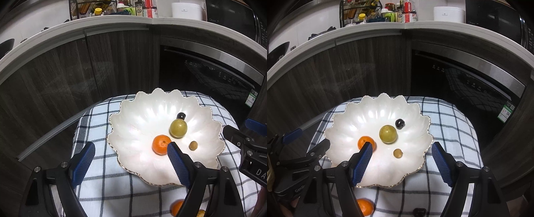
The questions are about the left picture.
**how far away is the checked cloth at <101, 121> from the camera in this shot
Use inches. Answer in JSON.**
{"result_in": 13.0}

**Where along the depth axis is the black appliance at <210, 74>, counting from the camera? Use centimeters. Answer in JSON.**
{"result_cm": 39.9}

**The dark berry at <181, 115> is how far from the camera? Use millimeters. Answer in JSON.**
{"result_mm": 293}

